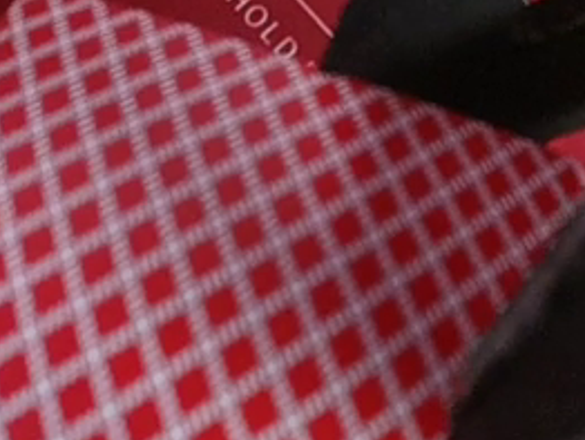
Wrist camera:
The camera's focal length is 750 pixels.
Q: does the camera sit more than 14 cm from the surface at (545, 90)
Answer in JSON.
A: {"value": false}
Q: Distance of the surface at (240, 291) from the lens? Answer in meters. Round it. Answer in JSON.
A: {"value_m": 0.04}
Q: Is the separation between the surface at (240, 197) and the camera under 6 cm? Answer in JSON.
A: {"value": true}
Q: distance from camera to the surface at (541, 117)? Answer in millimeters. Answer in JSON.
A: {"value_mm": 63}
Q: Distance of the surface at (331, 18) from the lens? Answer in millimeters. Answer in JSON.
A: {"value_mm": 181}
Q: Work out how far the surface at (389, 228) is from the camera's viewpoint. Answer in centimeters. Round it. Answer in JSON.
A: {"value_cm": 4}
